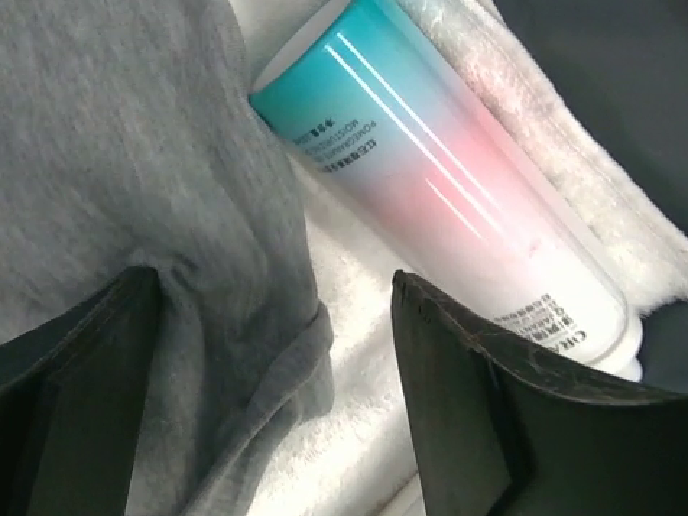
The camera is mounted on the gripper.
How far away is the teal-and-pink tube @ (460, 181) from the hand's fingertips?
54 mm

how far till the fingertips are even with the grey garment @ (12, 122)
25 mm

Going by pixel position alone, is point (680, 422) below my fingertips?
yes

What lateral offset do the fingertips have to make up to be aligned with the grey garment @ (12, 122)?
left 64 mm

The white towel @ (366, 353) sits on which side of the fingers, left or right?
right

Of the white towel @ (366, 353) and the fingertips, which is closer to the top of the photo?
the fingertips

